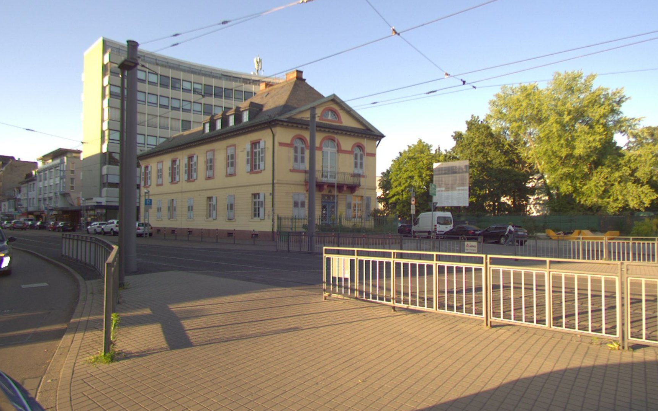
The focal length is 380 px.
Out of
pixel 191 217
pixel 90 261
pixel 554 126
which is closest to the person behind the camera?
pixel 90 261

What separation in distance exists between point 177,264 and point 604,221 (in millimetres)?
43460

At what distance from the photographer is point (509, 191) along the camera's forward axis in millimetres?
54244

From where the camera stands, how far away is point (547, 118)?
50078 millimetres

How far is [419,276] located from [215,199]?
2717 cm

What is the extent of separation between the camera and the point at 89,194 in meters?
58.4

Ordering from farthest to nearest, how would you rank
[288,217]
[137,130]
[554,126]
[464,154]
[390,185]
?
1. [390,185]
2. [464,154]
3. [137,130]
4. [554,126]
5. [288,217]

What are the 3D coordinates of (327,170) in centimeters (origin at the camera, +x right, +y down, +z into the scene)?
(-13, -283, 3140)

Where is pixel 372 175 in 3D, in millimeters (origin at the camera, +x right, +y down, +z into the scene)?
(3818, -2560, 33483)

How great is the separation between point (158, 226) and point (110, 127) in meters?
23.0

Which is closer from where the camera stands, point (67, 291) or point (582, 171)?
point (67, 291)

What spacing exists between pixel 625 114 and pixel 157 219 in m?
58.6

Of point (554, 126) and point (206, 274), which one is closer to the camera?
point (206, 274)

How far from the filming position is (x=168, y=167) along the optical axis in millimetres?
40833

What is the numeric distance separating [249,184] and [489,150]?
3914 centimetres

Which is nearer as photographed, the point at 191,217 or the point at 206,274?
the point at 206,274

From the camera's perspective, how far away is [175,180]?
1572 inches

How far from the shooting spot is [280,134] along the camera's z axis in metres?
29.0

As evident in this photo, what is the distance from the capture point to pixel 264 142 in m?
29.7

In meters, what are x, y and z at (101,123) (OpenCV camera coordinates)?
(-33.68, -11.77, 56.16)

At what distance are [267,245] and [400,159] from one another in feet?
182

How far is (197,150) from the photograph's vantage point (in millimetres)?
36769

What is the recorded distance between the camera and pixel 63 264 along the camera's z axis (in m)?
13.4
